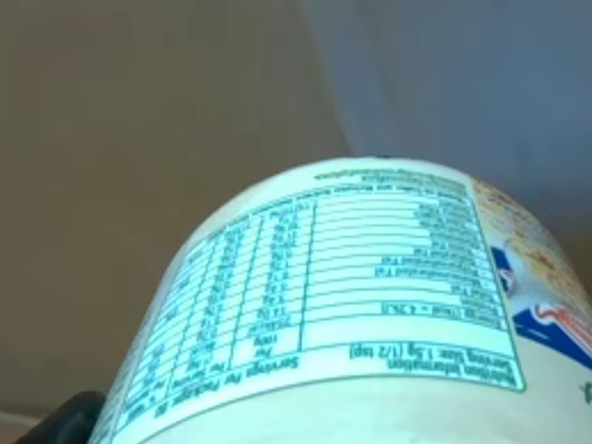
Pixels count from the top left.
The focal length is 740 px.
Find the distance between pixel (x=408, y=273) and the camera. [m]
I'd say 0.081 m.
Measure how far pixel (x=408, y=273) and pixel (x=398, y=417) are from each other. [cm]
Roughly 2.0 cm.
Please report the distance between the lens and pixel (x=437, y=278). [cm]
I'd estimate 8.1 cm.
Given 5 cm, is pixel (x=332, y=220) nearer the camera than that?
No.
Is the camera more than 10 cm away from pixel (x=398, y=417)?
No.
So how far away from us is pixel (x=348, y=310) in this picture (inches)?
The depth is 3.0 in.
